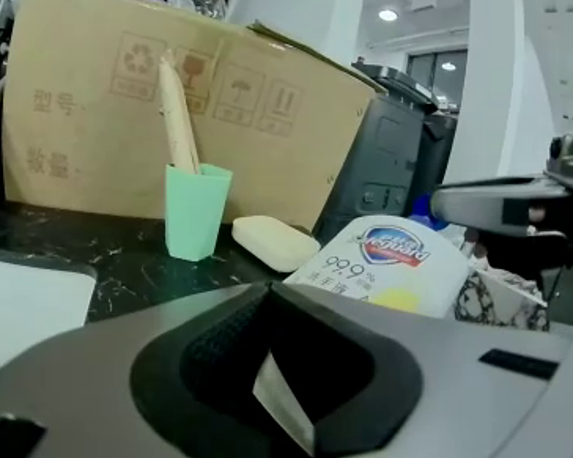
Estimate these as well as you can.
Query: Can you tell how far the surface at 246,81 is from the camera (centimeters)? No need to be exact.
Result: 24 cm.
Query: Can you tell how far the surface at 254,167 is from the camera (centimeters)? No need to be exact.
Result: 32 cm.
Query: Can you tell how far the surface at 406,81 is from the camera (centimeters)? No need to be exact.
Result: 72 cm.
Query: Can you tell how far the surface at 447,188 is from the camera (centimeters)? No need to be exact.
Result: 17 cm.
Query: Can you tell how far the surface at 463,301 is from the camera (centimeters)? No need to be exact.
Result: 56 cm.
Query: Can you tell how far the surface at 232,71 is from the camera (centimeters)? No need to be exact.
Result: 23 cm.
